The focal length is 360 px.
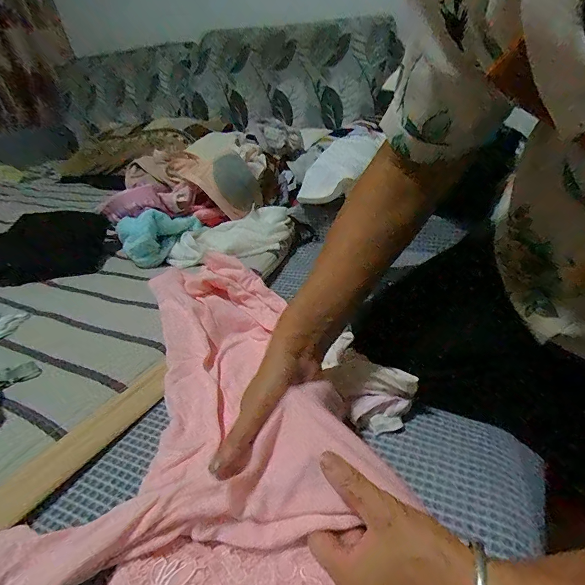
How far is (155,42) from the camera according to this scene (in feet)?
5.384

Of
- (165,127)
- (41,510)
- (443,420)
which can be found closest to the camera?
(41,510)

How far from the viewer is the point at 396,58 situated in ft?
4.334

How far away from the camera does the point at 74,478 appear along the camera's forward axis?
0.373m

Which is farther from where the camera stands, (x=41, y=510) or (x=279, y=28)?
(x=279, y=28)

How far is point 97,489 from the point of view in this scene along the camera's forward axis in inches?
14.33

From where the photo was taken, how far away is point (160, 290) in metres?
0.599

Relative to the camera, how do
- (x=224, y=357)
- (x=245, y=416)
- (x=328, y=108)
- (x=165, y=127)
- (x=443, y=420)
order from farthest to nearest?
(x=165, y=127)
(x=328, y=108)
(x=224, y=357)
(x=443, y=420)
(x=245, y=416)

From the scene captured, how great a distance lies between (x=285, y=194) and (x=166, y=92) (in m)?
0.990

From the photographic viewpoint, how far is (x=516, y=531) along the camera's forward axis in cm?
30.6

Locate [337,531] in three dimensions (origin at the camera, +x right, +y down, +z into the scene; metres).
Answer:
(0.034, 0.182, 0.279)

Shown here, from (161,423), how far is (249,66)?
1515 millimetres

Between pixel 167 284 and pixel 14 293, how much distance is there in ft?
1.050

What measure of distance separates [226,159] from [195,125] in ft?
3.124

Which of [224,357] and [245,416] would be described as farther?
[224,357]

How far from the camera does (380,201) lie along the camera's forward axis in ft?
1.129

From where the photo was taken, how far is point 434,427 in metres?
0.404

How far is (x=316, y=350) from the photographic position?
13.53 inches

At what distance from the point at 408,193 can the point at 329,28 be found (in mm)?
1289

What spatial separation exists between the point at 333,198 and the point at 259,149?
27.3 centimetres

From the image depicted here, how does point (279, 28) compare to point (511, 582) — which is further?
point (279, 28)

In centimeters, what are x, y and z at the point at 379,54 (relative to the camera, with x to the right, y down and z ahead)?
(31.0, -84.7, 129.6)

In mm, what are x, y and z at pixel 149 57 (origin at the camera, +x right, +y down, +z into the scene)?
(-653, -1071, 1663)
